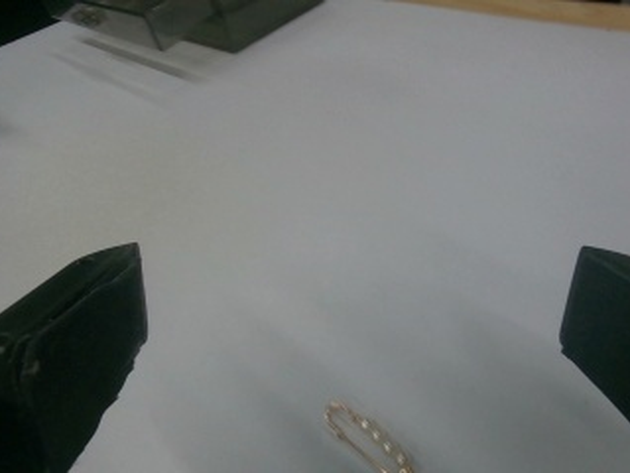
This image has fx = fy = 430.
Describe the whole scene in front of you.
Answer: I'm looking down at a mostly bare white surface, with my dark gripper fingers open at the left and right edges. A small gold, beaded, pin-like item lies at the bottom of the view, partly cut off by the edge. At the upper left is a translucent, greyish box-like container, and a strip of wood-coloured surface shows at the top right.
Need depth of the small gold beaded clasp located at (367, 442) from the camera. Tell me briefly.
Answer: The small gold beaded clasp located at (367, 442) has a depth from the camera of 15.3cm.
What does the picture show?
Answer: It shows a small gold clasp-like item with pearly beads lying on a white surface, seen between my two dark gripper fingers.
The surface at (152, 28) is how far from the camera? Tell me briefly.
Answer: Measured from the camera, the surface at (152, 28) is 33.4cm away.
